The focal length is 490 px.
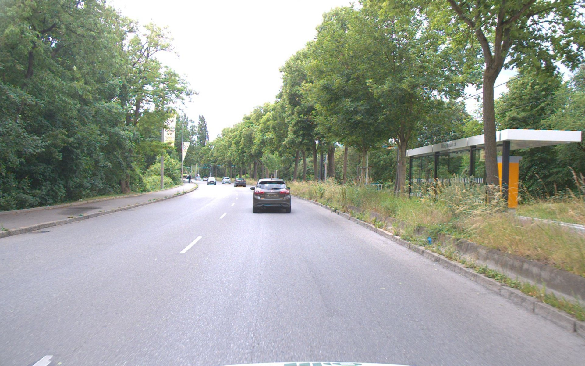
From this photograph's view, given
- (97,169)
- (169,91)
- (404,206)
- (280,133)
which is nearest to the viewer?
(404,206)

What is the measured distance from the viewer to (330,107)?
2051cm

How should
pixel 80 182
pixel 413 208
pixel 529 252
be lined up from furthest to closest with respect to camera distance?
1. pixel 80 182
2. pixel 413 208
3. pixel 529 252

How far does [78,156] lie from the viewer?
22332 millimetres

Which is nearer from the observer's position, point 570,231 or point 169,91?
point 570,231

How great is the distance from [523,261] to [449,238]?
2.19 m

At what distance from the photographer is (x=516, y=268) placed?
7.18m

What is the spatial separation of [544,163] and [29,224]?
33459 mm

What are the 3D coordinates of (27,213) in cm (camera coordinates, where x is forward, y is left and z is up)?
(1834, 1005, -118)

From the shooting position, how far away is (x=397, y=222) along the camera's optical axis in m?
13.9

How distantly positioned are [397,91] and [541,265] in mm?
10633

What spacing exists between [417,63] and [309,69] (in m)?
4.95

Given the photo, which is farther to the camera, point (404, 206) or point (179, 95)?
point (179, 95)

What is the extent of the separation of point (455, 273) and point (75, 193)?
79.6 feet

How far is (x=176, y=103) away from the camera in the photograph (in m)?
36.3

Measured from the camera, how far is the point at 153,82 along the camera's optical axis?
119 feet

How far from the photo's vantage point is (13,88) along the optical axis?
52.4 ft

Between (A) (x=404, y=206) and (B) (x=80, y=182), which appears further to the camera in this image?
(B) (x=80, y=182)

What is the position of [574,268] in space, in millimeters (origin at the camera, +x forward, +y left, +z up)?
(6201, -3498, -1067)

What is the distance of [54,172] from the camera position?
73.8 feet

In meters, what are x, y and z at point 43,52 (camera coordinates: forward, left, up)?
(18.75, 9.68, 4.64)

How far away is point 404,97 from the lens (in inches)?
724

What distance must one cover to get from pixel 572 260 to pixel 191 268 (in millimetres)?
5748
